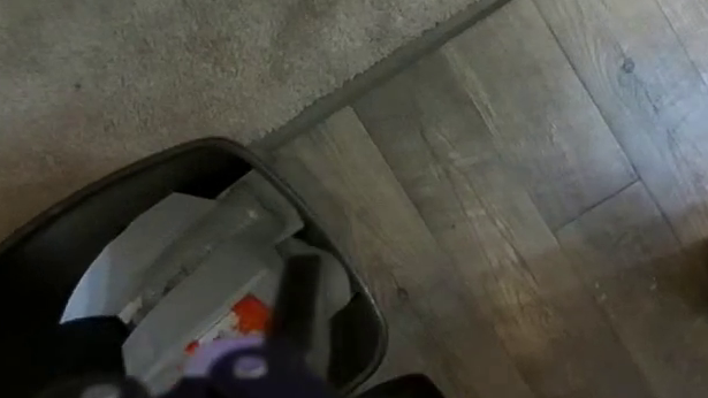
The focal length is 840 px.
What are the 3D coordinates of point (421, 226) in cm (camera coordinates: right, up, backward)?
(10.3, -4.1, -126.2)

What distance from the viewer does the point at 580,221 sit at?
1252mm

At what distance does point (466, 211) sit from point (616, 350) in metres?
0.318

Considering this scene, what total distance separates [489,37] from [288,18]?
0.292 meters

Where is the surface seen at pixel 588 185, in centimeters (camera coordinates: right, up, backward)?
(35.2, 2.0, -124.5)

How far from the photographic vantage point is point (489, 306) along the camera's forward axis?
1270 mm

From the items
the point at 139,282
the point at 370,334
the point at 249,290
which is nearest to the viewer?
the point at 370,334

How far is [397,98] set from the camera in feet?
4.077

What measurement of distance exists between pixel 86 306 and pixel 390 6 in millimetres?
581

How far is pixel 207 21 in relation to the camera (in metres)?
1.223

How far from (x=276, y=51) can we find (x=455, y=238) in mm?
380

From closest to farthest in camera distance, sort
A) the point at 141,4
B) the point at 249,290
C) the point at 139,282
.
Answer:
1. the point at 249,290
2. the point at 139,282
3. the point at 141,4

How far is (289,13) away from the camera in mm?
1219

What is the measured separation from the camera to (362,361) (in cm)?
71.7

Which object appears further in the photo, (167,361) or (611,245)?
(611,245)

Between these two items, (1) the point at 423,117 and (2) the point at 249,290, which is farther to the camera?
(1) the point at 423,117

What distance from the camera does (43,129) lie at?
1.241 m

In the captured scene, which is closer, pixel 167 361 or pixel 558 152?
pixel 167 361

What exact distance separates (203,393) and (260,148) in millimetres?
1133

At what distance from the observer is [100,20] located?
1.228m

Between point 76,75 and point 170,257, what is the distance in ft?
1.076

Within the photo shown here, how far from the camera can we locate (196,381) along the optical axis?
0.392 feet

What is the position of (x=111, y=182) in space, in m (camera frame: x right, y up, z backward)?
(-0.190, 0.013, -0.677)
